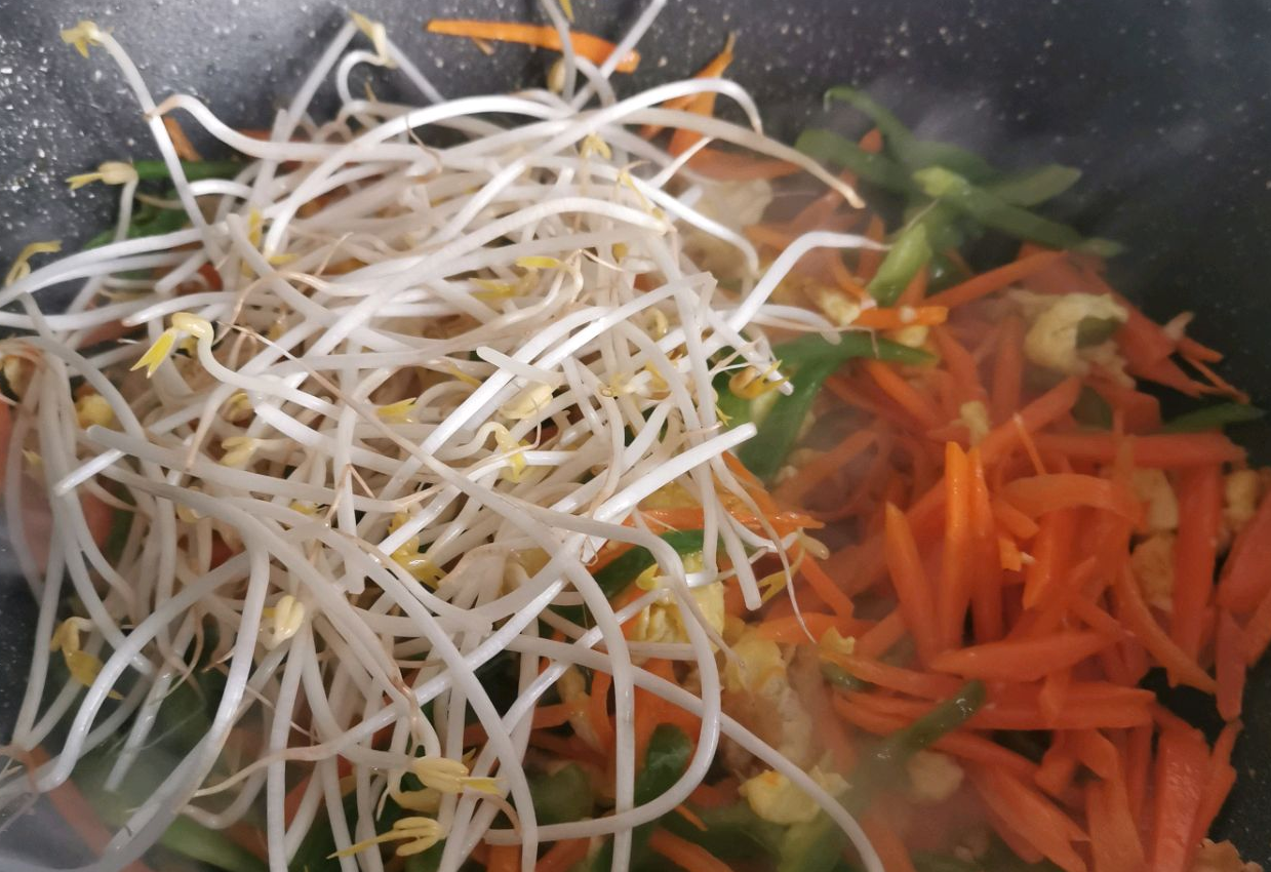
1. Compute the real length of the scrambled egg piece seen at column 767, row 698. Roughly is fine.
1 inch.
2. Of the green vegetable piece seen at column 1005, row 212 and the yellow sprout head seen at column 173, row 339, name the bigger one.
The green vegetable piece.
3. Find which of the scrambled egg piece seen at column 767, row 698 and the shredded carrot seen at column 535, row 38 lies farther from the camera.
The shredded carrot.
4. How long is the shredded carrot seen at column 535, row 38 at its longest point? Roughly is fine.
2 inches.
